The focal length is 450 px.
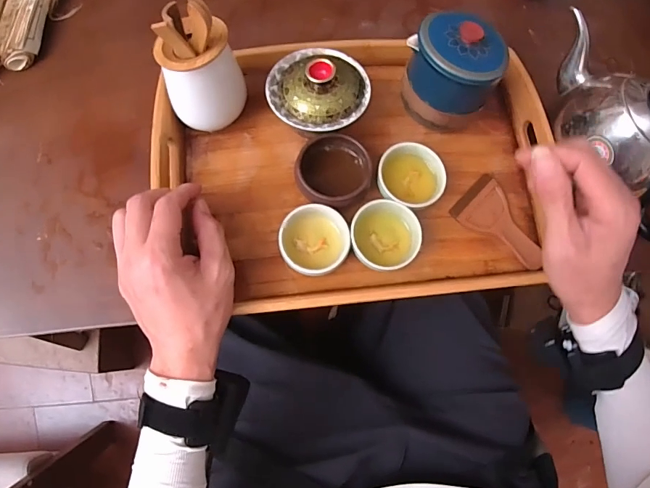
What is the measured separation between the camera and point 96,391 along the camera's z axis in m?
0.958

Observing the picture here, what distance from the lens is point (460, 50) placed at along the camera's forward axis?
0.316 m

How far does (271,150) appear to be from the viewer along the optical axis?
1.333 ft

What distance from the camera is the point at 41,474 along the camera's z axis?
1.847 ft

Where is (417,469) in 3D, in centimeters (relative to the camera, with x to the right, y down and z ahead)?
(9.7, 22.9, 41.1)

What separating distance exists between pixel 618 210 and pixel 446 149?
210 millimetres

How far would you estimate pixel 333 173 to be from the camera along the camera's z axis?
39.5 centimetres

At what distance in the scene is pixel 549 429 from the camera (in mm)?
904

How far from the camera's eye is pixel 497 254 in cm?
39.0

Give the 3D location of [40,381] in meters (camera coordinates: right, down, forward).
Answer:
(-0.726, 0.319, 0.926)

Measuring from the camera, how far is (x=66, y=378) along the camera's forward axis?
953 millimetres

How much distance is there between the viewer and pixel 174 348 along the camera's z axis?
0.298 metres

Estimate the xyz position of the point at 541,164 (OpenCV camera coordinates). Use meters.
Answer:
(0.131, -0.053, 0.249)
